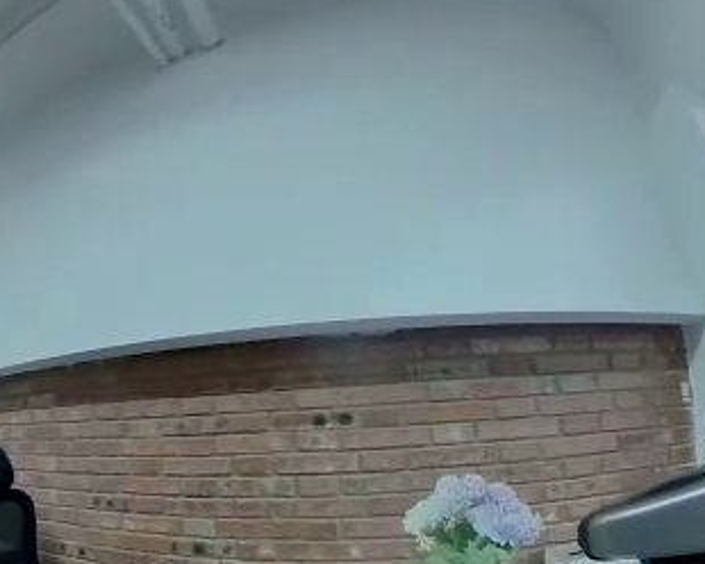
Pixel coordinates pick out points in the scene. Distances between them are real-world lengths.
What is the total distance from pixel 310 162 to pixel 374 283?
0.43 metres

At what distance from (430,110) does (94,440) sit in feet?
4.81

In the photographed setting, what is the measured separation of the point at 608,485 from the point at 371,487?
65.5 centimetres

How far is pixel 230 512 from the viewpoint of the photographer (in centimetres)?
76.3

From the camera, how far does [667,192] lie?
0.86 meters

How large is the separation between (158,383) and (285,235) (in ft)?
1.89

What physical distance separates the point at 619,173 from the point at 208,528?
1.59m

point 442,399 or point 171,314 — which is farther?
point 171,314

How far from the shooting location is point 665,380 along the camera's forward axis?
0.73 meters

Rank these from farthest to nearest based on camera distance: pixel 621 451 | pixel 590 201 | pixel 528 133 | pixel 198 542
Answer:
pixel 528 133 → pixel 590 201 → pixel 198 542 → pixel 621 451

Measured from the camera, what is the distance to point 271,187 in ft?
3.31

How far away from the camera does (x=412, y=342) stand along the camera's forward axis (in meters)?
0.89

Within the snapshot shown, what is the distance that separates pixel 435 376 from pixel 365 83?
98.0 cm

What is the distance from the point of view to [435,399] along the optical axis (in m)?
0.82

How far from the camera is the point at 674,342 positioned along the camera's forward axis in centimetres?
78.0

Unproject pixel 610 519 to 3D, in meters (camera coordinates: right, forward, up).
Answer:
(0.124, 0.107, -0.106)

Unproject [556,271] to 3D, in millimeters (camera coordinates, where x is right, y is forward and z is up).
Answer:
(500, 786, 51)

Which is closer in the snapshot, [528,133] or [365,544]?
[365,544]

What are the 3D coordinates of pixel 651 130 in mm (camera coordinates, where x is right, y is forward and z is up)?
(978, 957, 614)

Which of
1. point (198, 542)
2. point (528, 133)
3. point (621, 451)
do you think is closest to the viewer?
point (621, 451)

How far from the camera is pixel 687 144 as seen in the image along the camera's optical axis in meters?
0.78

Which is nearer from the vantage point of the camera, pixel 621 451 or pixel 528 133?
pixel 621 451

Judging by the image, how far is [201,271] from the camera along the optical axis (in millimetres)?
929
